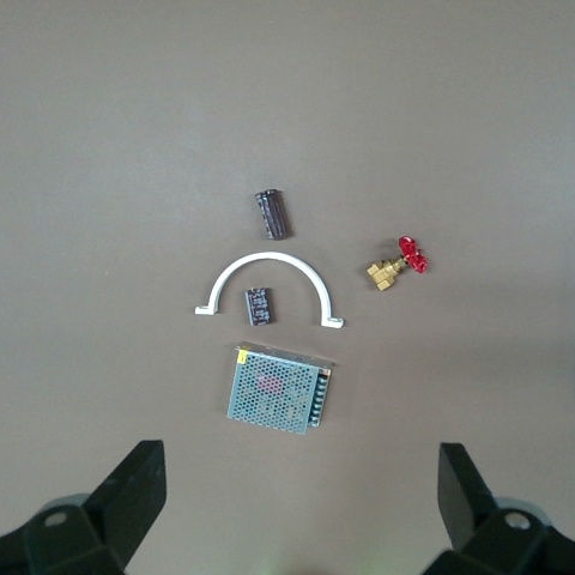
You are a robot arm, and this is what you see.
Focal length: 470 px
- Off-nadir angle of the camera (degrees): 11°
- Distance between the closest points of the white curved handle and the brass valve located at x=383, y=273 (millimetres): 58 millimetres
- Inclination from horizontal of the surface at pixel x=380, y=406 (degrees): 0°
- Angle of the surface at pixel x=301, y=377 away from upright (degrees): 86°
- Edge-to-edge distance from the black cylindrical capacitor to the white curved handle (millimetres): 19 millimetres
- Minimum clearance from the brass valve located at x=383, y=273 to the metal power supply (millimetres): 120 millimetres
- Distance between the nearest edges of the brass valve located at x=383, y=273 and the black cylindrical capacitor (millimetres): 111 millimetres
